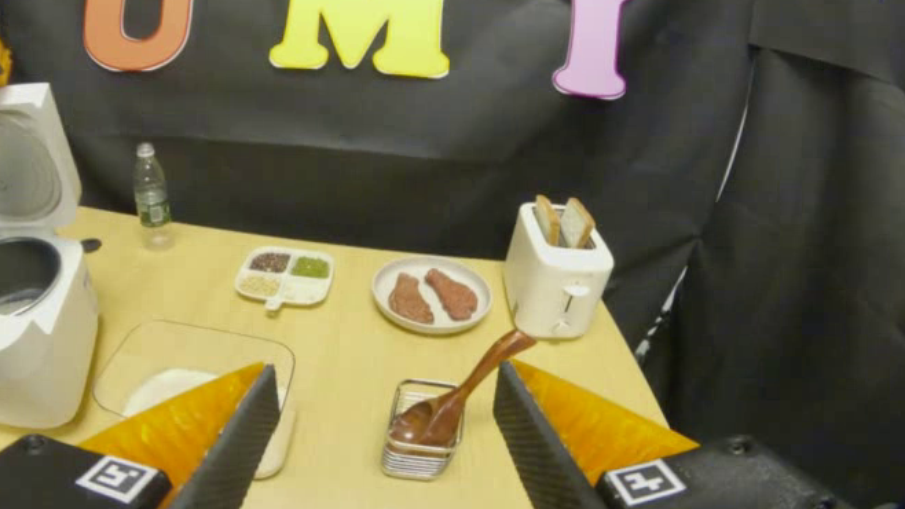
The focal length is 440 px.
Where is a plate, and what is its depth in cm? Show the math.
Pixel: (411, 264)
Edges: (373, 295), (490, 295)
Span in the image = 490 - 373 = 117 px
Real span ≈ 20.5 cm
Depth = focal length · real span / span in the image = 440 · 20.5 / 117 = 77.1 cm
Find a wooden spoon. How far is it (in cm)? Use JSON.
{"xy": [422, 427], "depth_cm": 39.9}
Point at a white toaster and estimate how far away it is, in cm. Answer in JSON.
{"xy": [557, 275], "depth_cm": 59.7}
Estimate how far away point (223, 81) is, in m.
0.856
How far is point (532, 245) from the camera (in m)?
0.639
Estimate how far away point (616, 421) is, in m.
0.092
